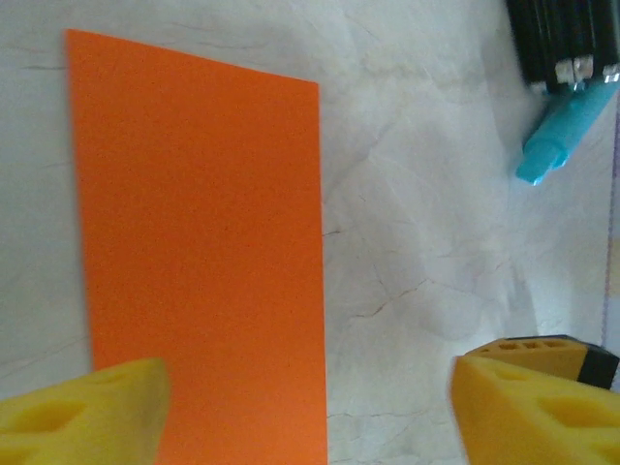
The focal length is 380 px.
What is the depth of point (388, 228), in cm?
20.9
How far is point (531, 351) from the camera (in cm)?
19.8
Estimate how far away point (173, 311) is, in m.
0.14
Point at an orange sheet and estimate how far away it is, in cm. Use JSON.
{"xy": [197, 149], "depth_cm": 13.8}
